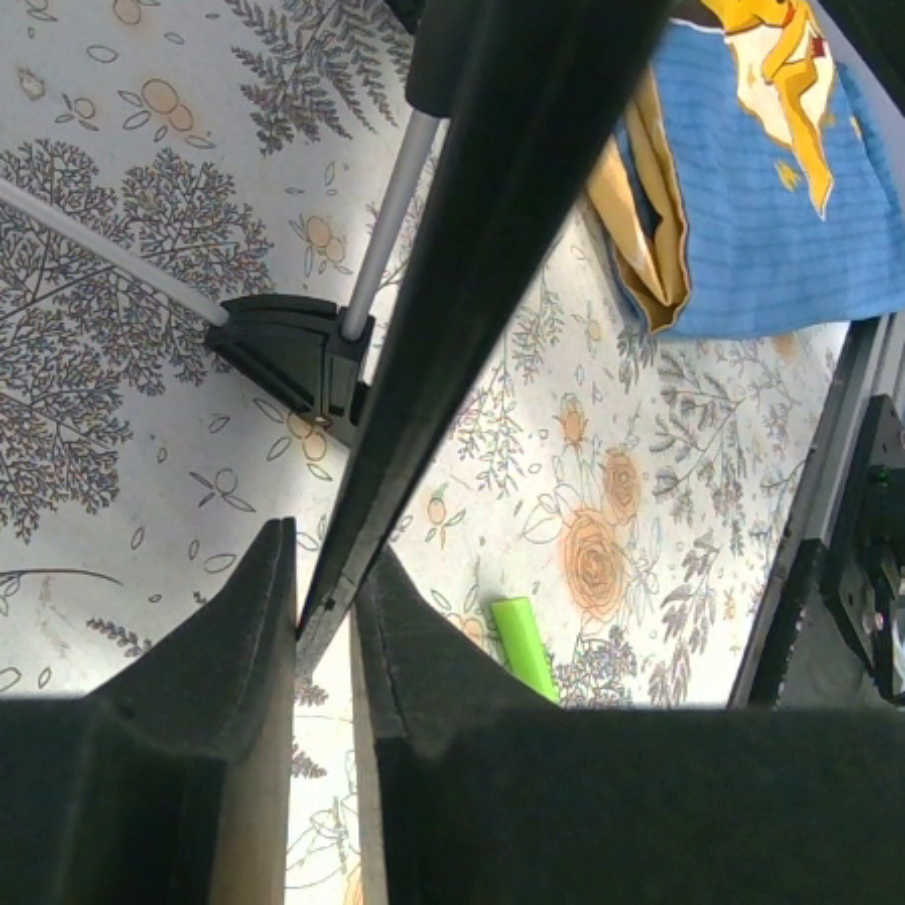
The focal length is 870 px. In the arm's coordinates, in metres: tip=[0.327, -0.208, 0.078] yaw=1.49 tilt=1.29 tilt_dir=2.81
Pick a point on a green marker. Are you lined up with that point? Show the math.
Green marker: at (514, 621)
Where the gripper would land if lowered straight down: (129, 583)
Error right in the picture ≈ 0.134 m
Error up in the picture ≈ 0.000 m
Picture right, in the arm's axes = (cos(yaw), sin(yaw)) = (cos(1.49), sin(1.49)) = (0.081, 0.997)
Picture up, in the arm's axes = (-sin(yaw), cos(yaw)) = (-0.997, 0.081)
Move = error right × picture right + error up × picture up = 0.134 × (0.081, 0.997) + 0.000 × (-0.997, 0.081) = (0.011, 0.134) m
New position = tip + move = (0.327, -0.208) + (0.011, 0.134) = (0.338, -0.074) m
Distance to move = √(0.011² + 0.134²) = 0.134 m
Lined up (within 0.02 m)? 0.134 ≥ 0.02, so no
